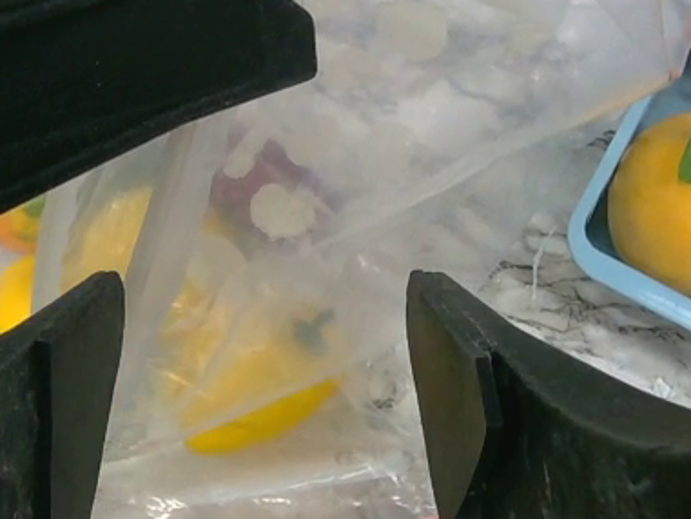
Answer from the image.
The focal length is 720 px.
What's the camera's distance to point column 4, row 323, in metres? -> 0.356 metres
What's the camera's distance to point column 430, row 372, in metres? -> 0.131 metres
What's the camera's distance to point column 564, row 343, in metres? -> 0.370 metres
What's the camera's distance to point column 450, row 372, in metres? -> 0.116 metres
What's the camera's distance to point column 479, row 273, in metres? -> 0.382 metres
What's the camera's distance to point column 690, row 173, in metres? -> 0.279 metres
